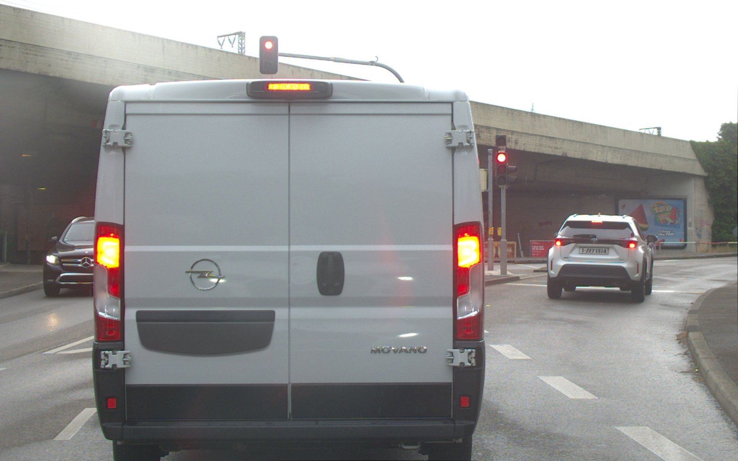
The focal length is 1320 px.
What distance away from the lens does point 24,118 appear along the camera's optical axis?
40164mm

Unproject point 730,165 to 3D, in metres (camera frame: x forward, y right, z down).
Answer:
(72.69, 20.09, -3.33)

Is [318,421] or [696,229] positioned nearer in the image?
[318,421]

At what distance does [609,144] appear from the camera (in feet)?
205

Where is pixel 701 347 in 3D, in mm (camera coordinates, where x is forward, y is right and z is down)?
(14803, 3769, 1361)

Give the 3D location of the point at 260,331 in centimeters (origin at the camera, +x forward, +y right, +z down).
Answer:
(665, -54, 53)

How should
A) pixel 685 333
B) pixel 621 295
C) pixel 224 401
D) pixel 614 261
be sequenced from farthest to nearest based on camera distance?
pixel 621 295, pixel 614 261, pixel 685 333, pixel 224 401

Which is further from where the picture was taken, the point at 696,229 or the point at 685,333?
the point at 696,229

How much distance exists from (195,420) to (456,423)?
51.8 inches

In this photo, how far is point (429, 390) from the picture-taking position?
666 centimetres

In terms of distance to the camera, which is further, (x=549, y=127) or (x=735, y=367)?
(x=549, y=127)

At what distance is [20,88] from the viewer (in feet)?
129

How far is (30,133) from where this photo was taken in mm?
44995

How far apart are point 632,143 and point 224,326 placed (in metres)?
59.6

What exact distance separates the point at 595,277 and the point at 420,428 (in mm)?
17320

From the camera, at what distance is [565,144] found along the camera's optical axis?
5943 cm

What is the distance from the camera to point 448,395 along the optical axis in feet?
21.7

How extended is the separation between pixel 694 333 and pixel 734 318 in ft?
4.24

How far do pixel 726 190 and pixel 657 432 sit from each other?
66.3 meters

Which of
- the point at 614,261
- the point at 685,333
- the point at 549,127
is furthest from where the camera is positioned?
the point at 549,127

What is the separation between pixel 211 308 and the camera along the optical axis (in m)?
6.68

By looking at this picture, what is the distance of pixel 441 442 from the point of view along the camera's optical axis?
664 cm

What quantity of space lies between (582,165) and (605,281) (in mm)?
42645
